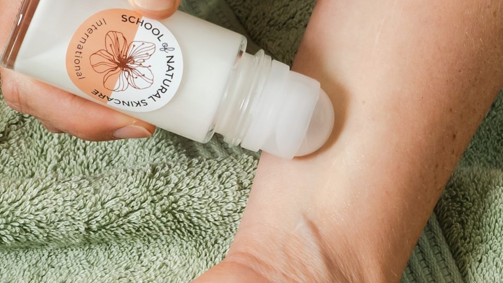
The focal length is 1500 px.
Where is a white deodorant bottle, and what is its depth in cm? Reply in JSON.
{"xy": [163, 67], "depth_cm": 44.9}
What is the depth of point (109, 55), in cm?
44.9
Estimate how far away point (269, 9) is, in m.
0.605
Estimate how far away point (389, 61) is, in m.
0.501
